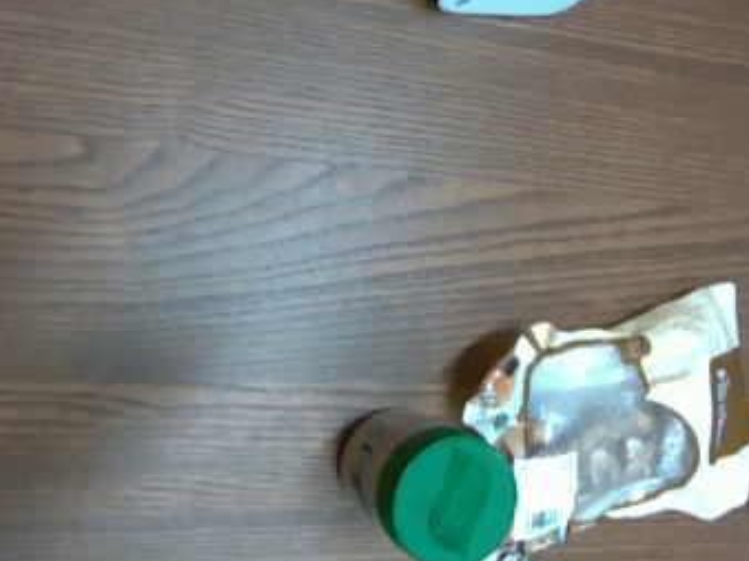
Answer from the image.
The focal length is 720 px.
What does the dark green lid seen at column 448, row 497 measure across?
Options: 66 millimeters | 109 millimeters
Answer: 66 millimeters
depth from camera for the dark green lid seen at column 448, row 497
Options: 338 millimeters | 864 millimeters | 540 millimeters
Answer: 338 millimeters
